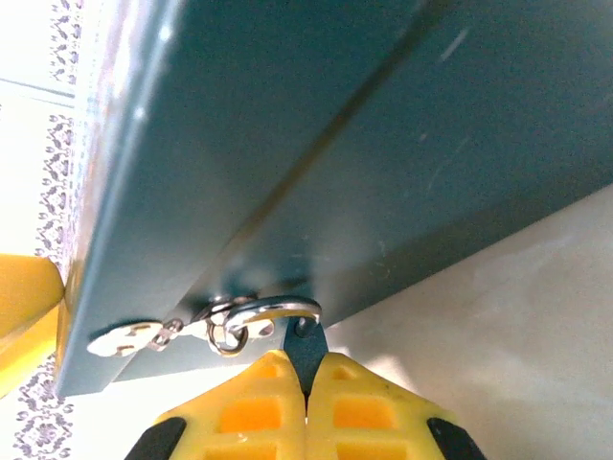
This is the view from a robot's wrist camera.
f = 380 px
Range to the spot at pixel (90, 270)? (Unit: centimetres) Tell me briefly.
That's 6.0 centimetres.
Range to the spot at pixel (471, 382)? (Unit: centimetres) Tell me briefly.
That's 8.2 centimetres.
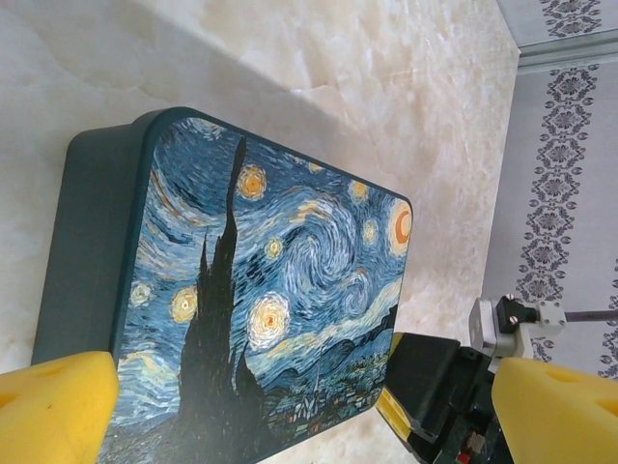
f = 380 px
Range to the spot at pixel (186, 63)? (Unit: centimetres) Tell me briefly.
That's 19.1 centimetres.
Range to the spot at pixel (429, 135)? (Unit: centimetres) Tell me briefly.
That's 41.1 centimetres.
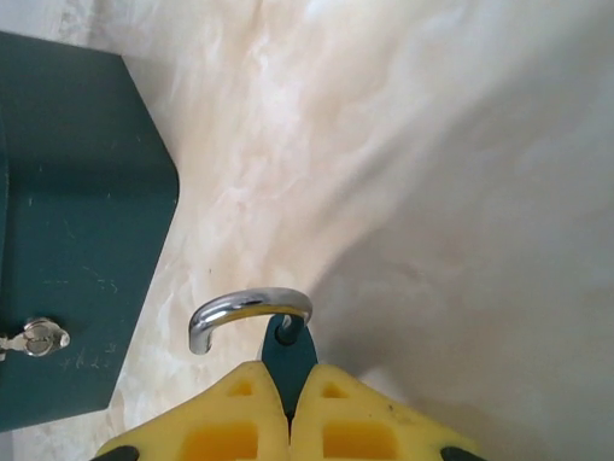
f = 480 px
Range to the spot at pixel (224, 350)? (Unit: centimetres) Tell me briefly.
That's 15.7 centimetres.
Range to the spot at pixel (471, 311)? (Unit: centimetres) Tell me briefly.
That's 8.5 centimetres.
